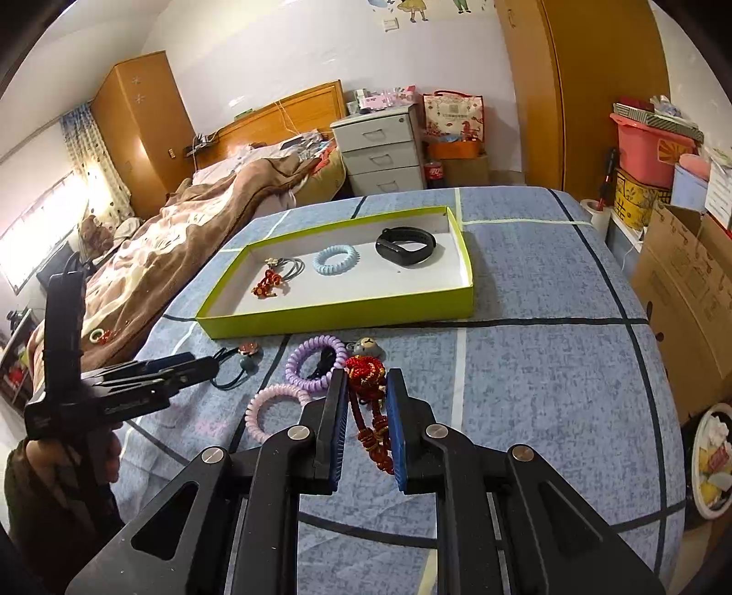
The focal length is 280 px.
camera distance: the spot at (294, 450) less than the spot at (485, 173)? yes
distance the spot at (216, 154) and the spot at (294, 450)
Round it. Tell me briefly. Straight line: 252 cm.
Report the depth value at the spot at (496, 208). Round it. Tell me briefly. Estimated at 34 cm.
Is the spot at (216, 154) nearer the camera than the spot at (316, 231), or is it the reverse? Tell me briefly. I'd say the spot at (316, 231).
Camera distance of the spot at (154, 275)? Round it. Tell me briefly. I'd estimate 64 cm.
Tell me the distance from the viewpoint to the spot at (223, 109). Round it. Tell me briefly. It's 165 cm away.
Please compute the straight-line distance between the spot at (316, 231) and the spot at (154, 275). Round it. Tell me briefly. About 61 cm apart.
